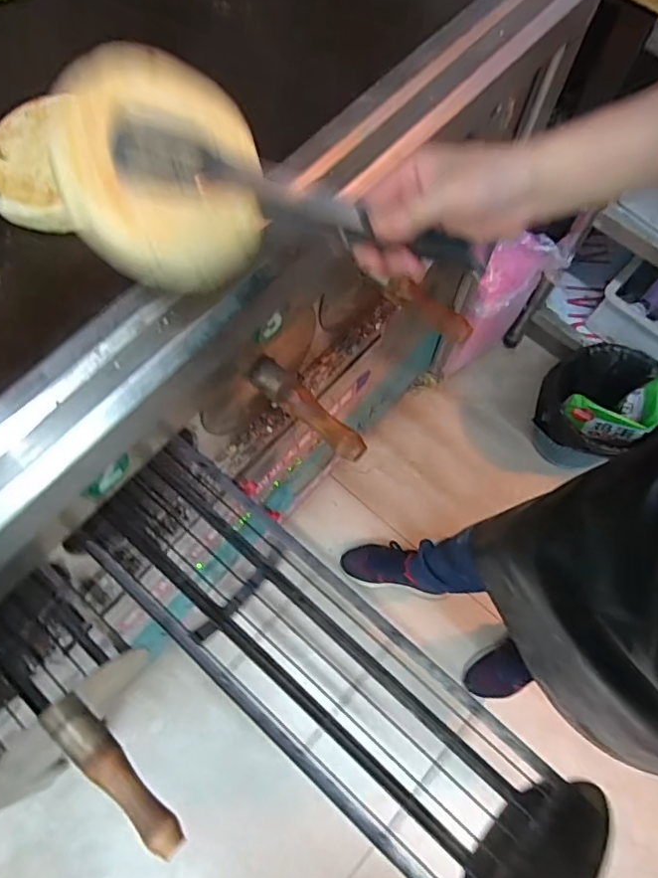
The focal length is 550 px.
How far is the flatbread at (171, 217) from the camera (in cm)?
32.1
